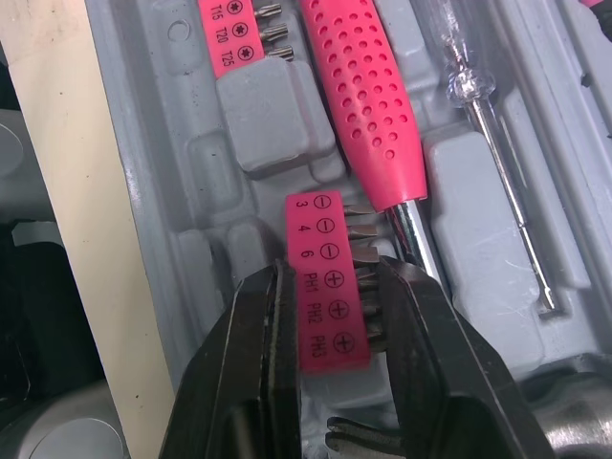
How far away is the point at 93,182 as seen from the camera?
13.5 centimetres

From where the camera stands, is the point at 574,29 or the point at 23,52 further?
the point at 23,52

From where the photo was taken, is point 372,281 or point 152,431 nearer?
point 372,281

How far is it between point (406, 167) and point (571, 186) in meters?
0.044

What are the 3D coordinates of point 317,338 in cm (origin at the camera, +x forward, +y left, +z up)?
(8.9, -0.2, -2.7)

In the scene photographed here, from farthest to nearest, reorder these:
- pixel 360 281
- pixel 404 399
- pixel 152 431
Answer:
pixel 152 431 → pixel 360 281 → pixel 404 399

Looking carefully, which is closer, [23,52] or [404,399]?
[404,399]

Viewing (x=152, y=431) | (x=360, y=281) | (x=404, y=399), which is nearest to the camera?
(x=404, y=399)

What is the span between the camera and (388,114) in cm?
10.5

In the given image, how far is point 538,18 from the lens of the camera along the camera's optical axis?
10.3 centimetres

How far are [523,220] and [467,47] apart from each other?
5.4cm

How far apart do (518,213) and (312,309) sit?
0.062 m

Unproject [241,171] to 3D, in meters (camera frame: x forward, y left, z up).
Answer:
(0.118, 0.021, 0.017)

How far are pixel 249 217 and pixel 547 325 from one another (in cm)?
8.9

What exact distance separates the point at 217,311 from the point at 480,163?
84 millimetres

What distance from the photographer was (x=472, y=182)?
0.104 metres

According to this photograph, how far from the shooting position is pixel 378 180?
0.105 metres

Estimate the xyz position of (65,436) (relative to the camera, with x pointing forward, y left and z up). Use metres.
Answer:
(0.231, 0.151, -0.131)

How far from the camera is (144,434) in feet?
0.406

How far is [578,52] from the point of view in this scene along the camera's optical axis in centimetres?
10.3

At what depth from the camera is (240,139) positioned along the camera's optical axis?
10.8 centimetres

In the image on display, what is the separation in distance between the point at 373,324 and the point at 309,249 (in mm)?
25

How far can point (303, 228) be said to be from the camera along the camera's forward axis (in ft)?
0.325
